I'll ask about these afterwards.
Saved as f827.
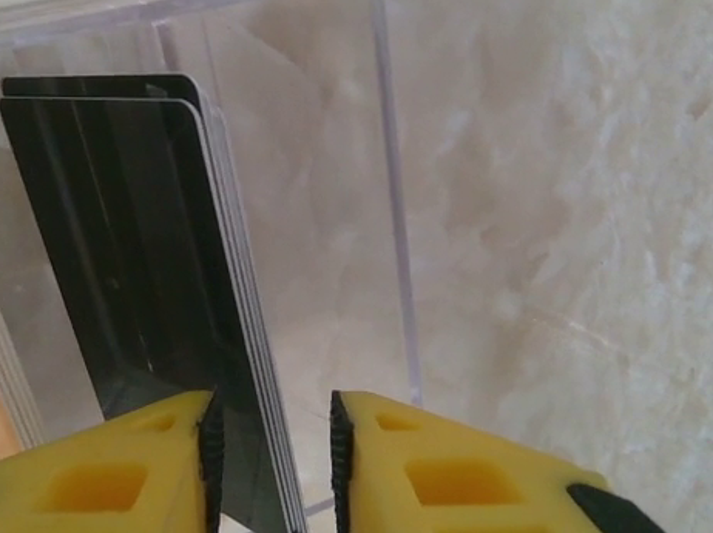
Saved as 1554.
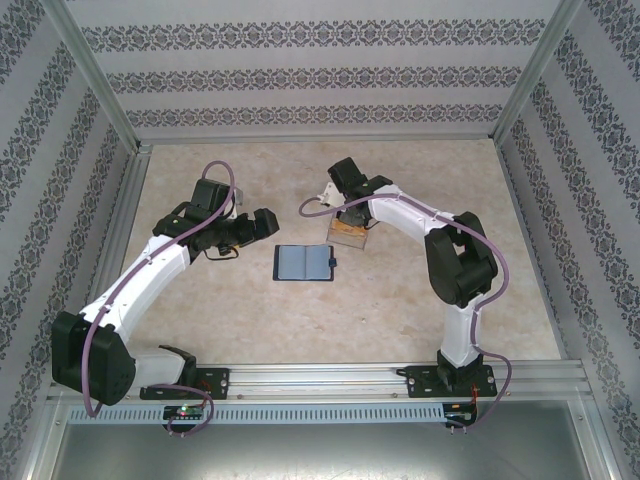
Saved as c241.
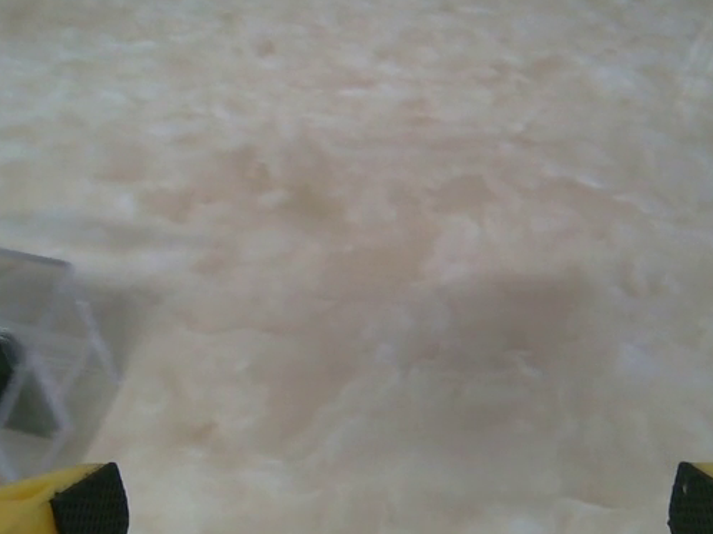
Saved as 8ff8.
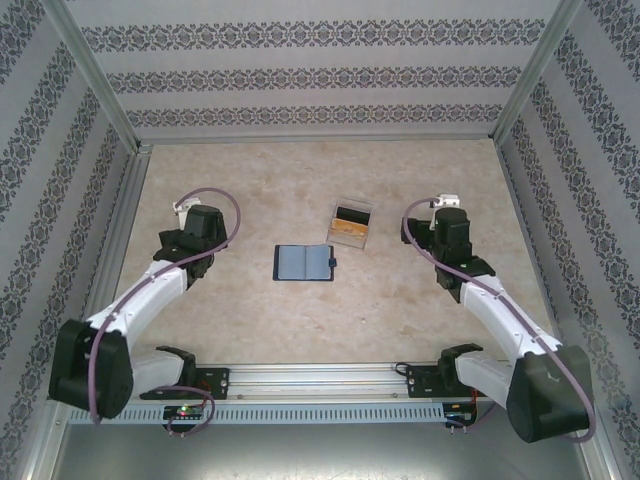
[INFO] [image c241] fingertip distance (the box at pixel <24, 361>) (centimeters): 17
